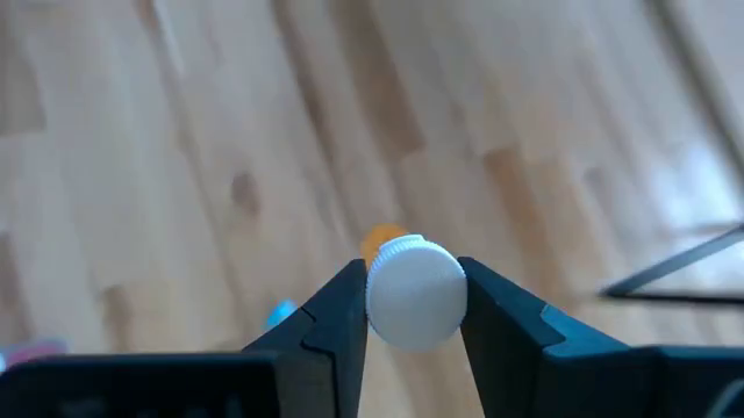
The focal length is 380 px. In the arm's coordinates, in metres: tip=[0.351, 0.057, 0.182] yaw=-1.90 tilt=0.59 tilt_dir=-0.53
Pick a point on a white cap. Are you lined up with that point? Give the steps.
White cap: pixel (416, 282)
Spot straight below the gripper: (416, 273)
Error right in the image ≈ -0.004 m
Error up in the image ≈ -0.004 m
Image right, in the arm's axes = (cos(yaw), sin(yaw)) = (cos(-1.90), sin(-1.90)) = (-0.323, -0.946)
Image up, in the arm's axes = (-sin(yaw), cos(yaw)) = (0.946, -0.323)
Move = error right × image right + error up × image up = -0.004 × (-0.323, -0.946) + (-0.004) × (0.946, -0.323) = (-0.002, 0.005) m
Goal = tip + move = (0.351, 0.057) + (-0.002, 0.005) = (0.349, 0.062) m
Length of the move = √((-0.002)² + 0.005²) = 0.005 m
Lined up (within 0.02 m)? 0.005 < 0.02, so yes
